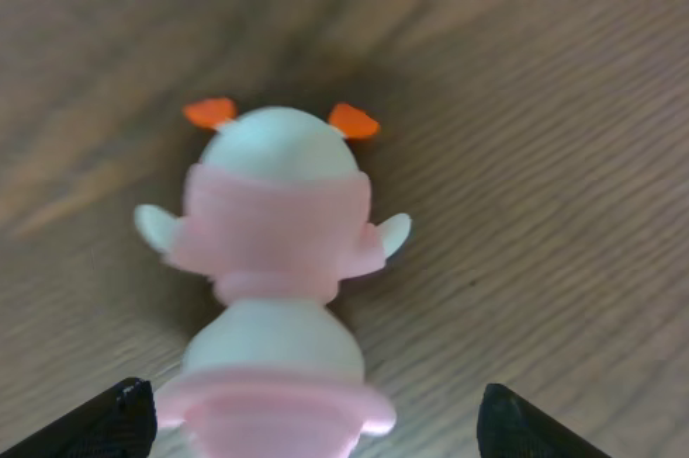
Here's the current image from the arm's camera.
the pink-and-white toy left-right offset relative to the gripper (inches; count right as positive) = -0.3
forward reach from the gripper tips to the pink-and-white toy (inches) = 0.4
